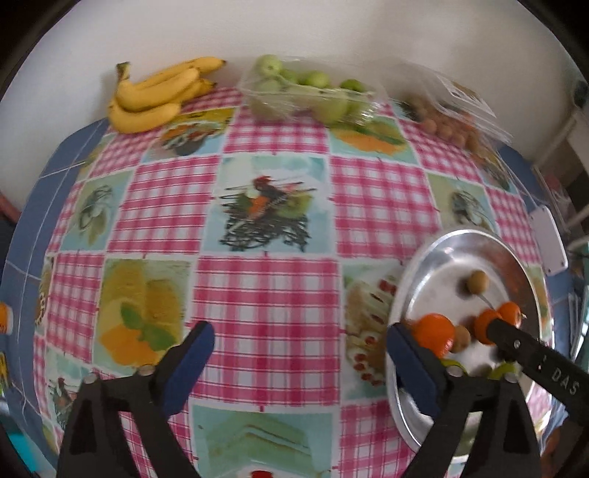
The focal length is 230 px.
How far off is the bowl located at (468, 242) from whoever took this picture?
7.4 in.
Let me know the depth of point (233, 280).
7.3 in.
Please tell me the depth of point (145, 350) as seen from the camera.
6.2 in.
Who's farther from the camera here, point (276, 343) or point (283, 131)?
Point (283, 131).
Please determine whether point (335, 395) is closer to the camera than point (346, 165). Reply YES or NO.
YES.
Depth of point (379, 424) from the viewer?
5.7 in.
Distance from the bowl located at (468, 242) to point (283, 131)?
9.9 in.
